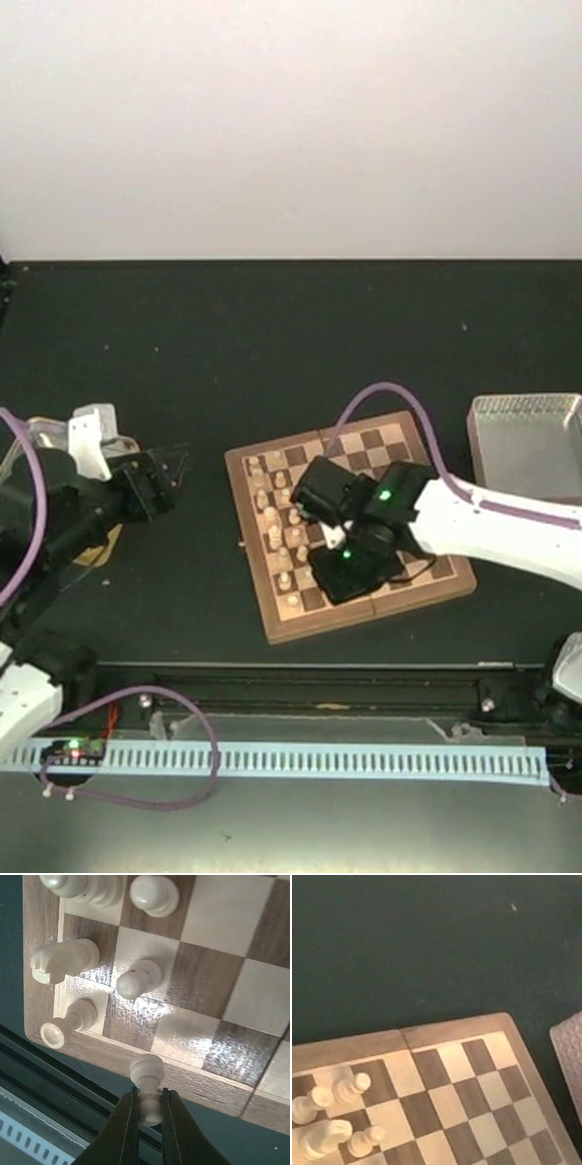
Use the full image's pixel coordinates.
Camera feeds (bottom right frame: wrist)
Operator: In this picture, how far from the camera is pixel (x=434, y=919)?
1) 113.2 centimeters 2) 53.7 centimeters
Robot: 2
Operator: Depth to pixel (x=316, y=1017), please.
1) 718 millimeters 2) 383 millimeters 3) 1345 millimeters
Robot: 2
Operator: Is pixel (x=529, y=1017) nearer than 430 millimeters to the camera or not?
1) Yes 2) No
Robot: 2
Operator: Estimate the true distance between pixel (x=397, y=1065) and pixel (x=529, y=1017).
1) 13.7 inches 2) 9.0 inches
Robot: 2
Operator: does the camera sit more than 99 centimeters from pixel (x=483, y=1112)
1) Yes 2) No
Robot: 2
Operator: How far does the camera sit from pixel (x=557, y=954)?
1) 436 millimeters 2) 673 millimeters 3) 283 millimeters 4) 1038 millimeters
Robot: 2
